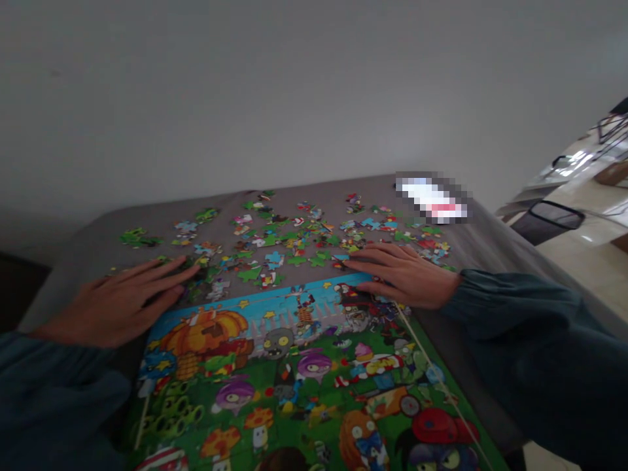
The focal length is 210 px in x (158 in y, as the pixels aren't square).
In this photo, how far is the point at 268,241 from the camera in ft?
1.131

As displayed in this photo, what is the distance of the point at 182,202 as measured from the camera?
42.2cm

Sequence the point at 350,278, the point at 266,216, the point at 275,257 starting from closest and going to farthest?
the point at 350,278, the point at 275,257, the point at 266,216

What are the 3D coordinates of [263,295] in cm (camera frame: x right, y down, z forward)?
(-6.4, 10.5, 28.4)

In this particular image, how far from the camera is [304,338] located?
0.240 meters

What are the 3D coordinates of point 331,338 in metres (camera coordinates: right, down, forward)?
(0.021, 0.157, 0.238)

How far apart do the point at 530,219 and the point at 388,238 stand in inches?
45.91

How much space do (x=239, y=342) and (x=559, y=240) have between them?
2.233m

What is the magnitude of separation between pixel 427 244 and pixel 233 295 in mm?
306

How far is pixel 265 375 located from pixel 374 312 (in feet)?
0.466

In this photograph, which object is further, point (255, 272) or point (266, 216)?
point (266, 216)

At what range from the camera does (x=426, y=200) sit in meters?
0.427

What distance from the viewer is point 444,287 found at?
0.706ft

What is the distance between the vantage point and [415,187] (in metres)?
0.427

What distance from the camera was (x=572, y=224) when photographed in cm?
85.0

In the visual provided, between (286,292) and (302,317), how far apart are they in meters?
0.047

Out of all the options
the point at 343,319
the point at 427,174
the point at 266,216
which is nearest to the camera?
the point at 343,319

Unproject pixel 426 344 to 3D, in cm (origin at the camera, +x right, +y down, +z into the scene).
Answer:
(12.7, 16.5, 22.2)

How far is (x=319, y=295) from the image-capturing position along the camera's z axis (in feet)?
0.913

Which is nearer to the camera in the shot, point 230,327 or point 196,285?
point 230,327

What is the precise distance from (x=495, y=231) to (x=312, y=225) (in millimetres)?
321

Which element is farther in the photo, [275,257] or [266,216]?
[266,216]

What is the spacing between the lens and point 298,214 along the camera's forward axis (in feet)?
1.278
